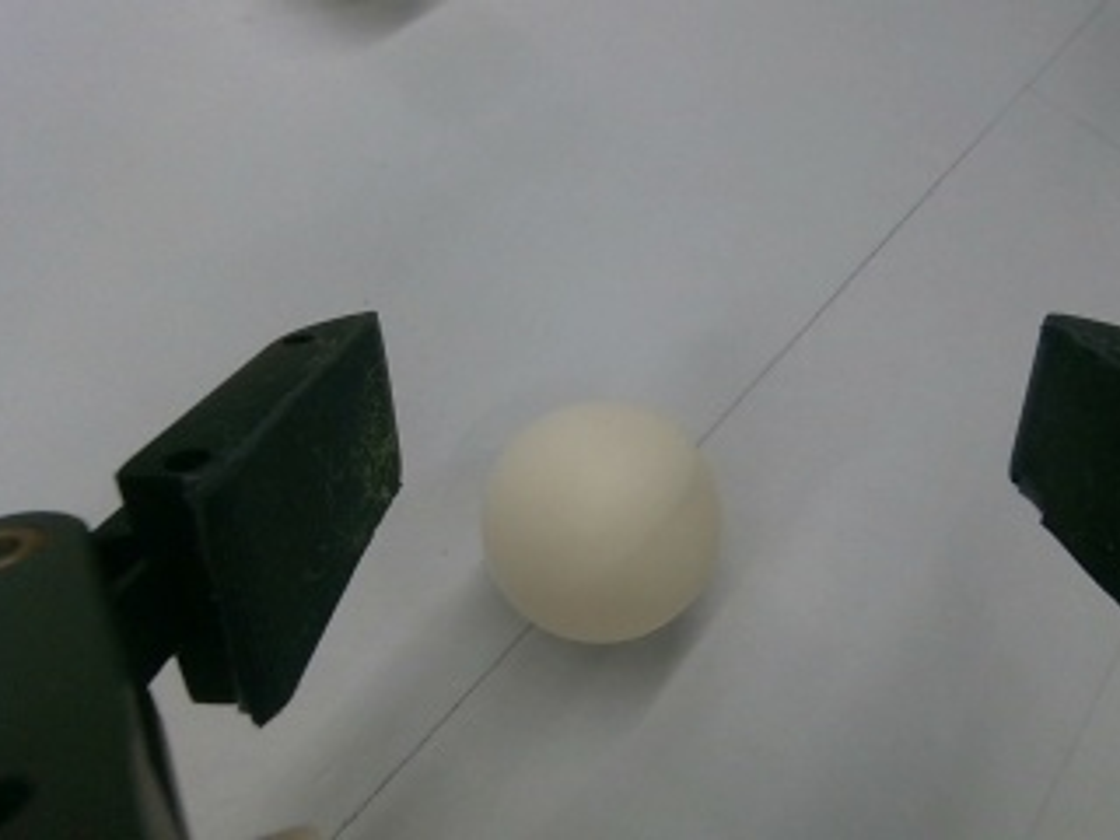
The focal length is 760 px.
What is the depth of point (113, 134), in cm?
17.2
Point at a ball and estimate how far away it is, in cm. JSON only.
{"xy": [603, 519], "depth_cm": 11.1}
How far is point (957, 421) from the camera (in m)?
0.171
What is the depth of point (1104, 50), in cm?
24.3
